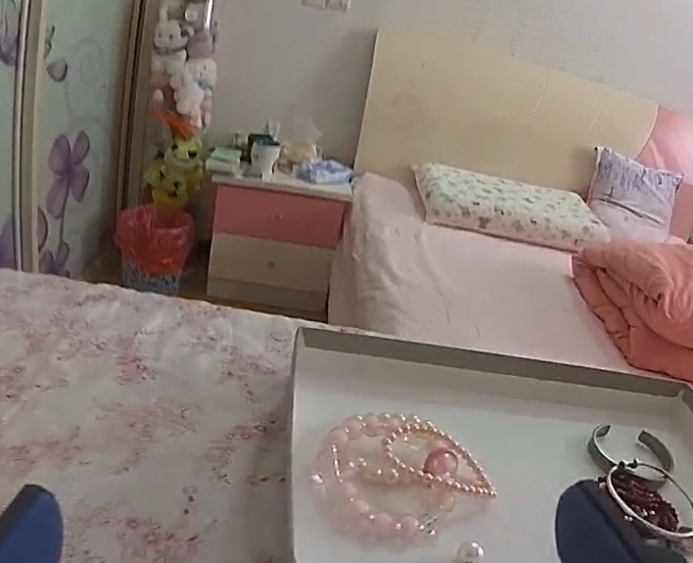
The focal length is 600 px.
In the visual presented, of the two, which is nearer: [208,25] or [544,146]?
[208,25]

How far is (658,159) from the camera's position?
2232 millimetres

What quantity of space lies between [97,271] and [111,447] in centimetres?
193.2

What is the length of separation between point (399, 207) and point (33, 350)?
165.3 centimetres

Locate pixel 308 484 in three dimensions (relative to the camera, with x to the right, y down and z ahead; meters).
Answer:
(-0.019, 0.108, 0.308)

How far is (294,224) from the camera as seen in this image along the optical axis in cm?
202.1

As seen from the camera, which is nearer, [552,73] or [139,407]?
[139,407]

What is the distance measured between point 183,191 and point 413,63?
96.0cm

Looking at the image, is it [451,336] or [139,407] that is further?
[451,336]

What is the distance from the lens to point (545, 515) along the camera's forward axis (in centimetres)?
31.6

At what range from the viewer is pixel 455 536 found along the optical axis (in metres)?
0.29

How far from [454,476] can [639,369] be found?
1117 millimetres

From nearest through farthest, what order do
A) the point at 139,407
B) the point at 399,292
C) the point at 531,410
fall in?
1. the point at 139,407
2. the point at 531,410
3. the point at 399,292

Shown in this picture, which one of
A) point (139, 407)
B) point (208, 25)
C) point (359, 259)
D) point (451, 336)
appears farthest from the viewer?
point (208, 25)

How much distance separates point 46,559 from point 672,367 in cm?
139.5

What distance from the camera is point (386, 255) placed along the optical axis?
1.56m

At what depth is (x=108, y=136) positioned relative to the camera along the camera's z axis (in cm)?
199.7

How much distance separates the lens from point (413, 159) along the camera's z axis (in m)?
2.22

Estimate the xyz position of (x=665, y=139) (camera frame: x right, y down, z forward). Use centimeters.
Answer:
(133.3, -60.9, 222.1)

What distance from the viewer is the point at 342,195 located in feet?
6.53

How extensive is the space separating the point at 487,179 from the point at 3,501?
2054mm

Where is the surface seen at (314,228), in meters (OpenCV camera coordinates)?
(-0.106, -0.179, 2.028)

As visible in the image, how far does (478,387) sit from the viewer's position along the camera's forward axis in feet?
1.39
